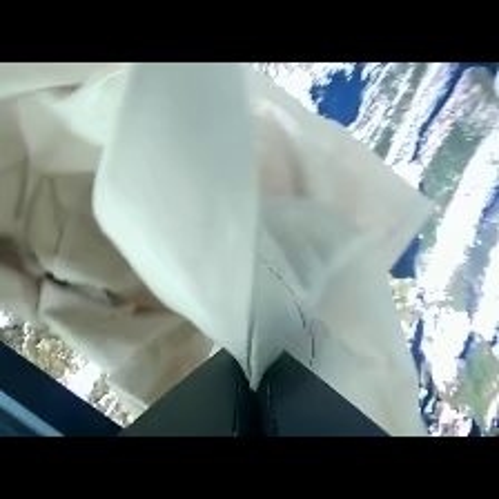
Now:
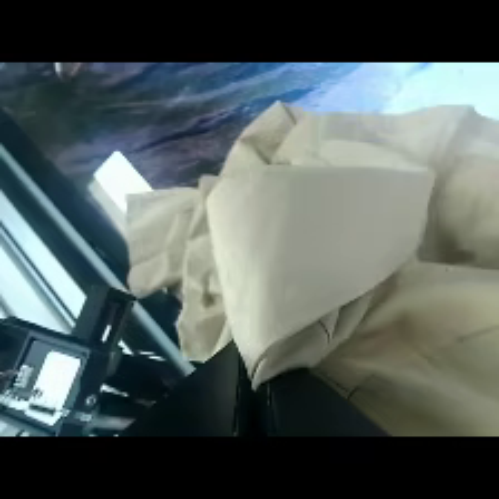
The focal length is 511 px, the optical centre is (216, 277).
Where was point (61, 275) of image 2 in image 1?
out of view
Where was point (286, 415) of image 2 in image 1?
on the gripper
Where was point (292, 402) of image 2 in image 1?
on the gripper
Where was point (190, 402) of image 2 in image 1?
on the gripper
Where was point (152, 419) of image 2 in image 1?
on the gripper
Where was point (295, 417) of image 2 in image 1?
on the gripper
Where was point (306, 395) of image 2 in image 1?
on the gripper
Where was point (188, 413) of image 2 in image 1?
on the gripper
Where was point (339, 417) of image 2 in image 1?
on the gripper
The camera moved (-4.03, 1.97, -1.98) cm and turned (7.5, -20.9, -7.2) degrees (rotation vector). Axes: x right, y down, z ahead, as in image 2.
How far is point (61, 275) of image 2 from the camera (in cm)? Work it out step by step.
In image 1: out of view, so can't triangulate
Depth by eye ≈ 64.5 cm
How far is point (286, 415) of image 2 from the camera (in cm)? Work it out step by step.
In image 1: it moves with the camera, so can't triangulate
Depth by eye ≈ 11.3 cm
